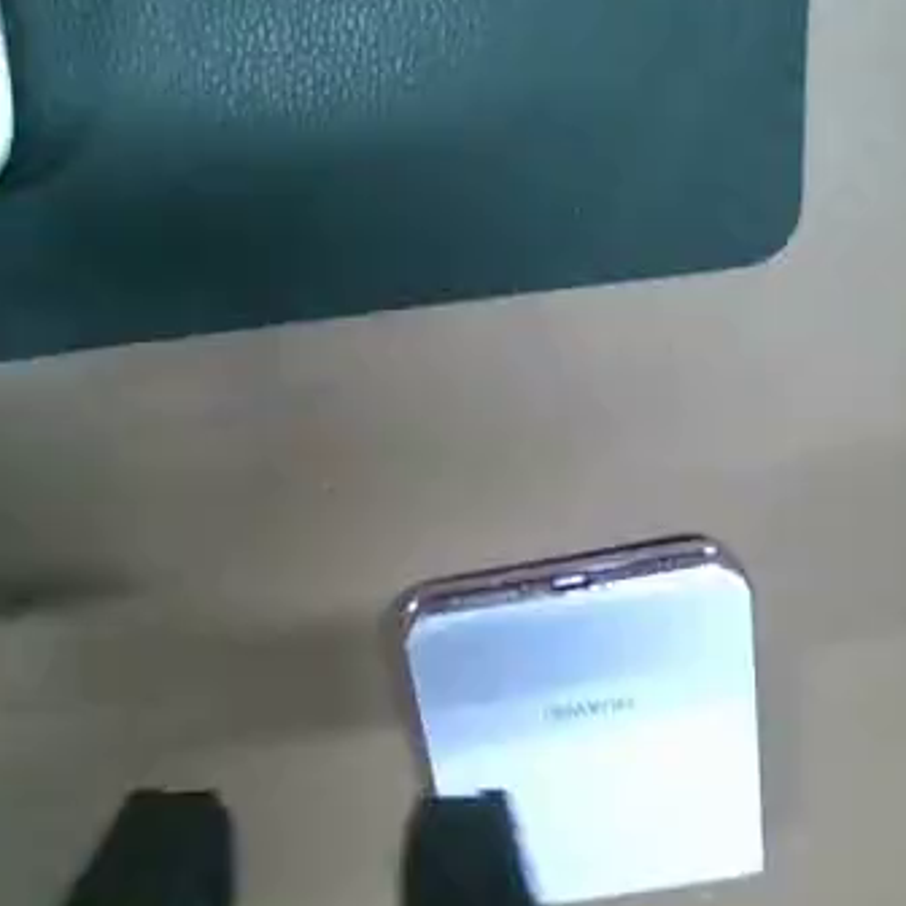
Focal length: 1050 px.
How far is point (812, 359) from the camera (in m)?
0.216
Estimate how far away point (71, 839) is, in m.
0.255
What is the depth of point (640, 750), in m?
0.236
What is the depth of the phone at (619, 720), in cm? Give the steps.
Physical size: about 7.6 cm
Opposite edges: (418, 751), (757, 700)
Size in pixels = sqrt((757 - 418)^2 + (751 - 700)^2) = 343 px
Distance = focal length * physical size / size in pixels = 1050 * 7.6 / 343 = 23.3 cm
